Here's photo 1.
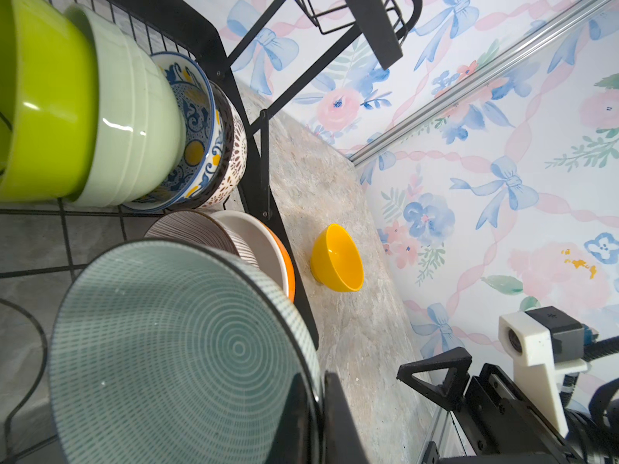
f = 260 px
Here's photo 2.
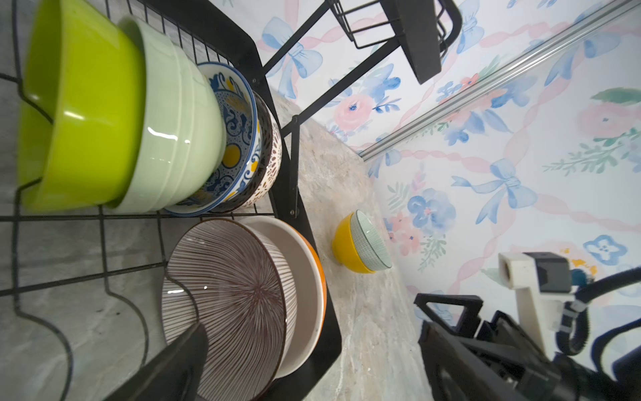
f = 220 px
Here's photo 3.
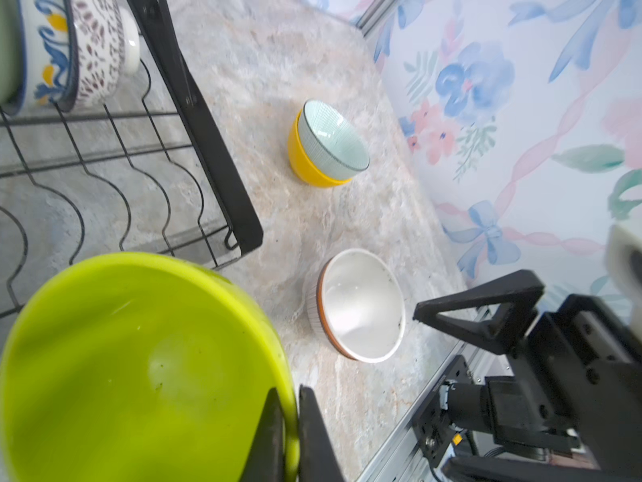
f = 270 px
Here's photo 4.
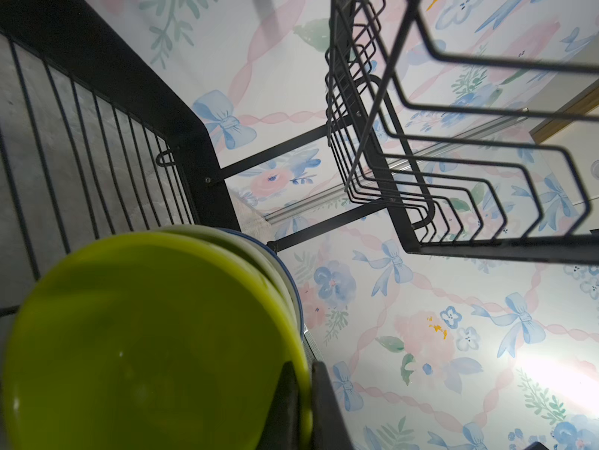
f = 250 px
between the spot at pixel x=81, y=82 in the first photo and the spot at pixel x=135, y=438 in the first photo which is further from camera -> Probably the spot at pixel x=81, y=82 in the first photo.
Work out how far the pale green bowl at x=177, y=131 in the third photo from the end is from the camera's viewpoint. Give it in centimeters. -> Somewhere near 12.0cm.
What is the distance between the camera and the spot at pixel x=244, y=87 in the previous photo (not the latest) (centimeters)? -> Depth: 37.0cm.
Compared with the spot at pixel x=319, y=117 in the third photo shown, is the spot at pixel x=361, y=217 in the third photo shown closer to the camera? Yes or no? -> No.
